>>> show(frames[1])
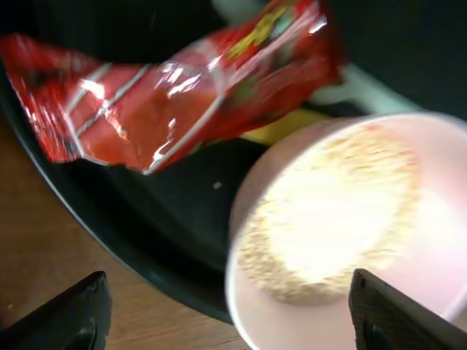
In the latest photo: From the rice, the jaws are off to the left as seen in the photo.
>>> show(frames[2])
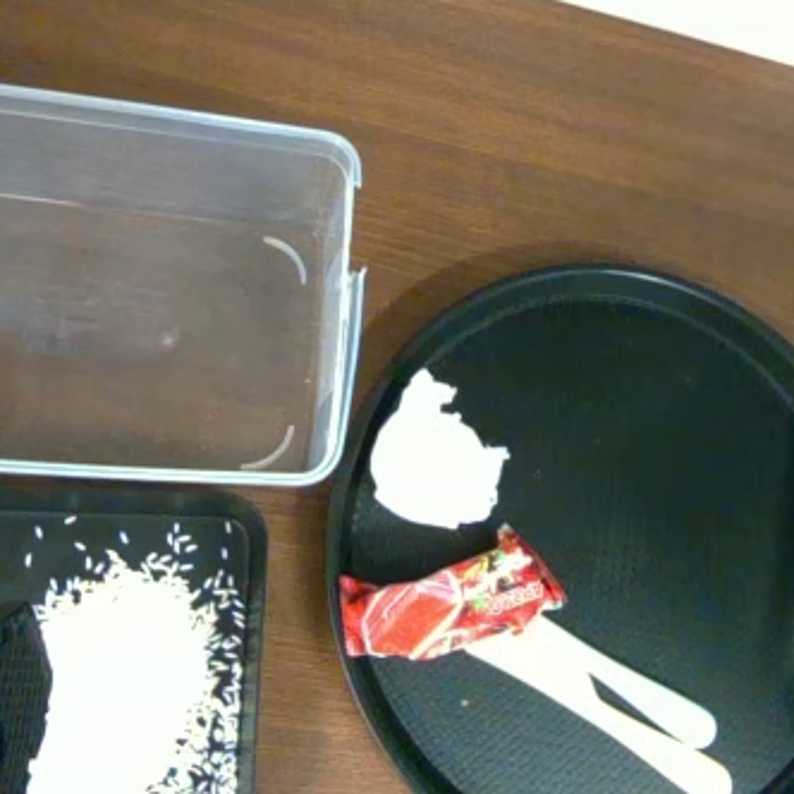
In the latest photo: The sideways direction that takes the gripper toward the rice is left.
